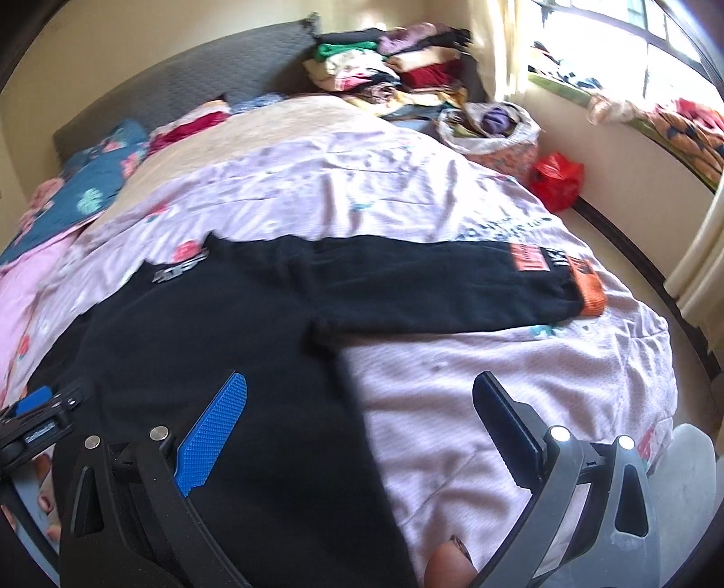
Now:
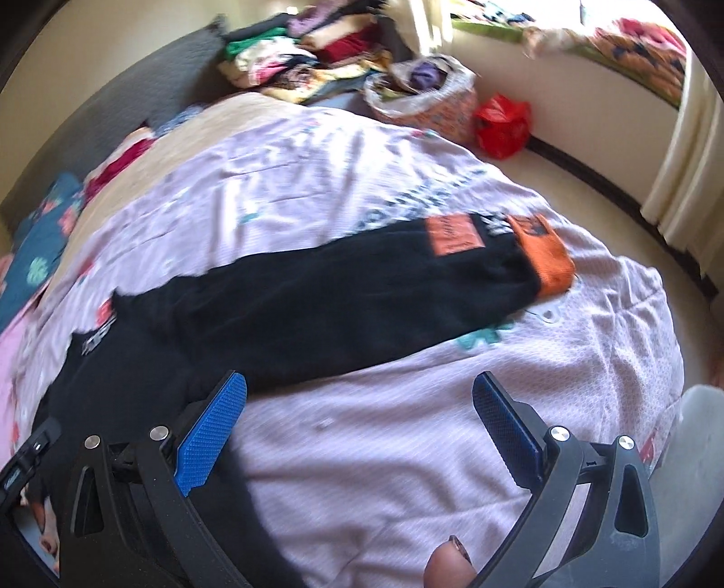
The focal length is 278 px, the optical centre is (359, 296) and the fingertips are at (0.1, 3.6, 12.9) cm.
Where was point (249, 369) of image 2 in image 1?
[373, 317]
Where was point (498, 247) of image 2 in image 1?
[558, 274]
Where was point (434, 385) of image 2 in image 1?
[514, 352]
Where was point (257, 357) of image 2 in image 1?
[381, 309]
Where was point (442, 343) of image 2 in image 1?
[520, 327]
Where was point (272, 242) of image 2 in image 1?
[386, 231]
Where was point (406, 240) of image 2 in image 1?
[497, 254]
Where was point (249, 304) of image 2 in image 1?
[372, 271]
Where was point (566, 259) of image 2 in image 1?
[602, 293]
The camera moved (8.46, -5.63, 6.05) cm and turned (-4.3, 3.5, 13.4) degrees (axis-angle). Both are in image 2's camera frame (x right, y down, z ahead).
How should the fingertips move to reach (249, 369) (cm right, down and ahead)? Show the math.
In image 1: (373, 317)
Lens distortion: too large to triangulate
Estimated depth ≈ 19.0 cm
Right of the camera ≈ -8.2 cm
Down from the camera ≈ 5.4 cm
From the fingertips = (right, down, depth) − fingertips = (-8.2, 5.4, 19.0) − (0.1, 3.6, 12.9) = (-8.3, 1.8, 6.1) cm
Is that point where the fingertips would close? no
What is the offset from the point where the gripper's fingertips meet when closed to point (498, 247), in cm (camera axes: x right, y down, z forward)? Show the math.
In image 1: (558, 274)
Lens distortion: too large to triangulate
Estimated depth ≈ 21.7 cm
Right of the camera ≈ 12.0 cm
Down from the camera ≈ -4.2 cm
From the fingertips = (right, down, depth) − fingertips = (12.0, -4.2, 21.7) − (0.1, 3.6, 12.9) = (11.9, -7.8, 8.8) cm
Is that point where the fingertips would close? no
